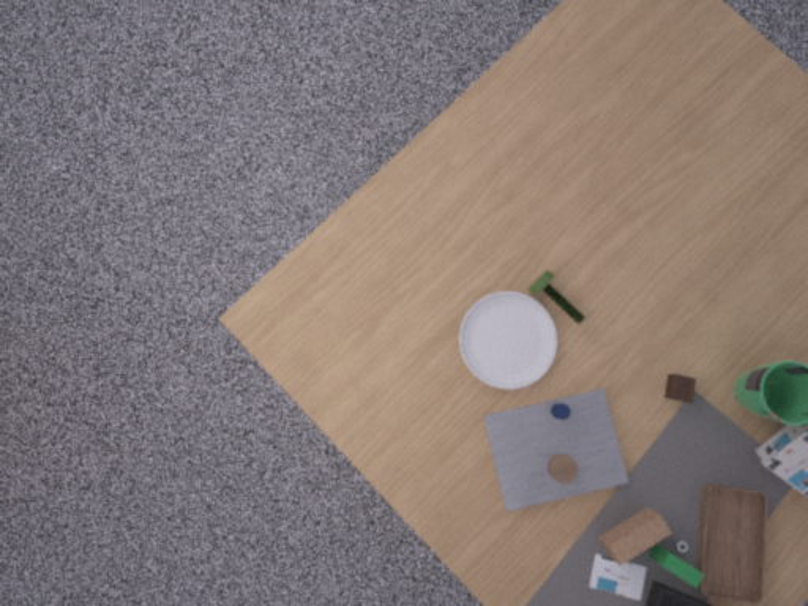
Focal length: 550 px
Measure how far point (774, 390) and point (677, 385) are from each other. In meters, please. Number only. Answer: 0.172
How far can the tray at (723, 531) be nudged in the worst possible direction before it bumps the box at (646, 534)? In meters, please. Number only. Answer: 0.070
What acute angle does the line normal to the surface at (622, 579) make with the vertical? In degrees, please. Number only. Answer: 0
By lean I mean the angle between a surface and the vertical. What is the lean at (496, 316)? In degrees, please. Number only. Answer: 89
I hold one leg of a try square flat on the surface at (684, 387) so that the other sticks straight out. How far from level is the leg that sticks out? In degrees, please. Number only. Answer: 90
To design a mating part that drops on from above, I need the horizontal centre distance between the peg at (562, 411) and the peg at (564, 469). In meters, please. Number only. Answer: 0.094
